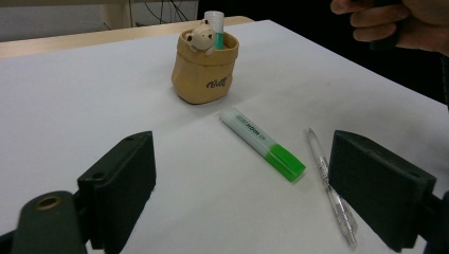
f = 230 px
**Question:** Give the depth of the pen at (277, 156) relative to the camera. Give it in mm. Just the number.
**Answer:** 252

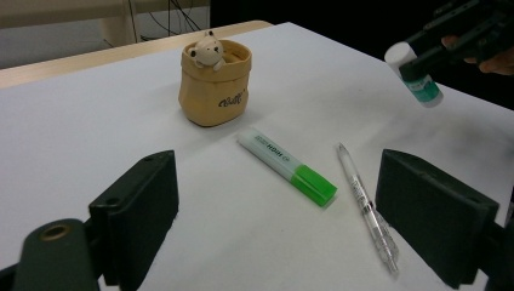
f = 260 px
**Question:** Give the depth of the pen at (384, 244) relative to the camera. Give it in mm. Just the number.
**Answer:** 219

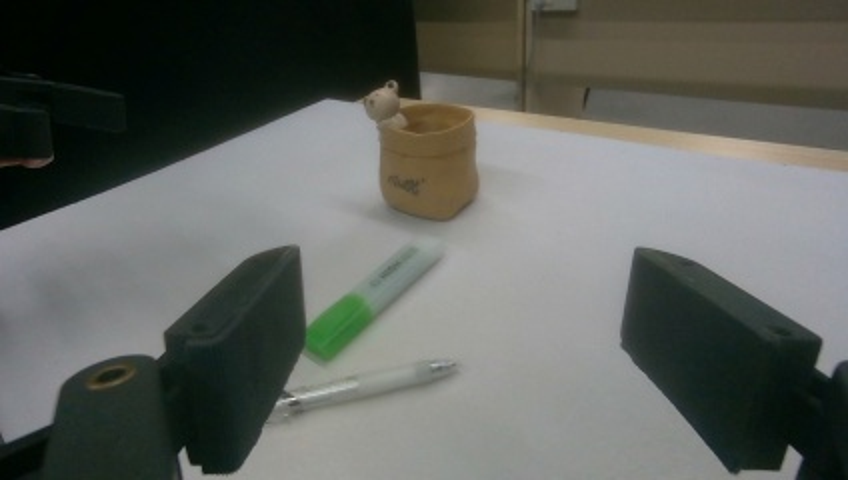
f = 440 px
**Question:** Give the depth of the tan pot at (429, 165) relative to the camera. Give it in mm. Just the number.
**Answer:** 335

